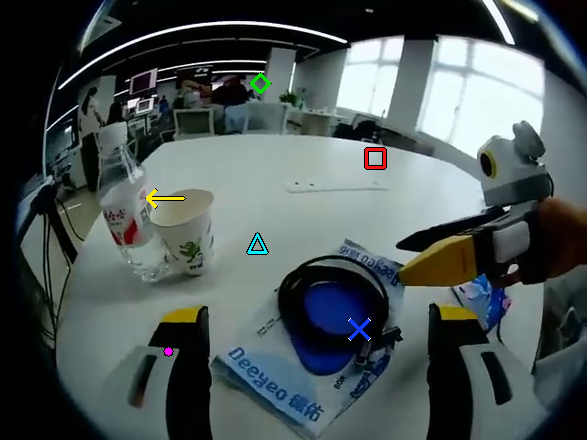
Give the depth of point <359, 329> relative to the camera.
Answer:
15.8 cm
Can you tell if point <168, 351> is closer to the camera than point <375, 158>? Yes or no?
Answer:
Yes
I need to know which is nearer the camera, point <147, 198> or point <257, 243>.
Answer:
Point <147, 198>
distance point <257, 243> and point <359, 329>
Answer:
17.1 cm
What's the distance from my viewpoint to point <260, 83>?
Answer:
452.7 cm
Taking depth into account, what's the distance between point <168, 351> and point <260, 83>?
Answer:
637.8 cm
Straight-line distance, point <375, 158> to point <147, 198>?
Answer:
80.9 cm
